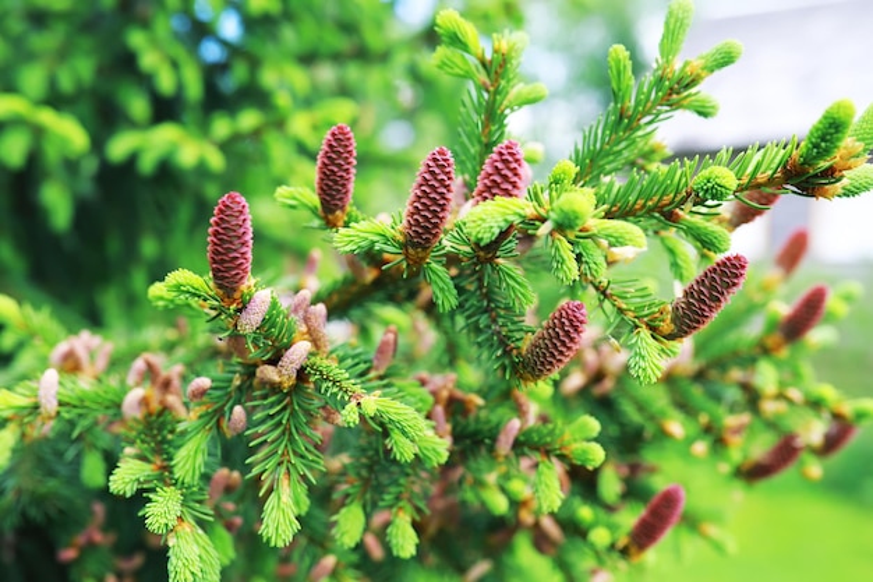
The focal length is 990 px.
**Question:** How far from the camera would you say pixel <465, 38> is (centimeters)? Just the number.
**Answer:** 42.0

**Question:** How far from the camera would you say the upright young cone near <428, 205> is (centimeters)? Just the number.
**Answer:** 36.9

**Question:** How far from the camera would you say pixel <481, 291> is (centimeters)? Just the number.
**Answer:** 40.1

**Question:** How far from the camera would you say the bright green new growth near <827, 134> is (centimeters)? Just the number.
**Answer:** 33.7

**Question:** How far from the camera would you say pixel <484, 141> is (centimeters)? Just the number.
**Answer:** 43.7

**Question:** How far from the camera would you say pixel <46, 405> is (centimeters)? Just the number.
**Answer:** 43.1

